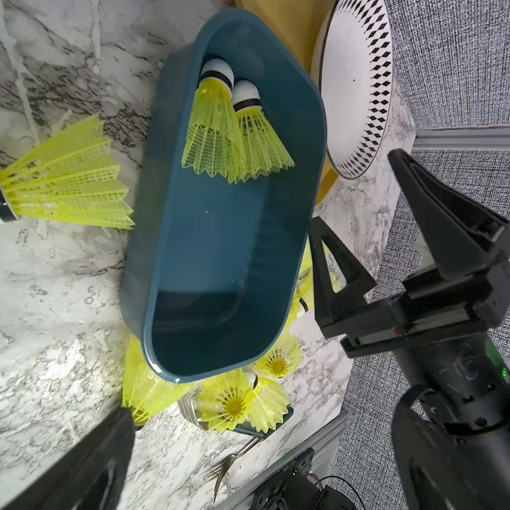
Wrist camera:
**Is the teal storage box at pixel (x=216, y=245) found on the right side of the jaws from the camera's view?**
no

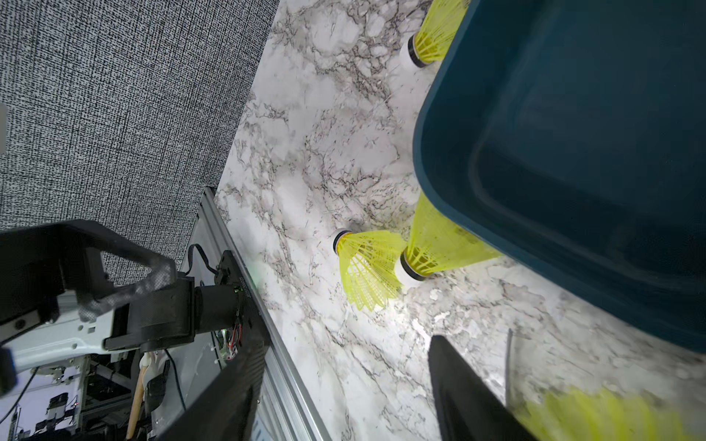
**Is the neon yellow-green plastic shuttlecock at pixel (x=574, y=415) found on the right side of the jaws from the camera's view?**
yes

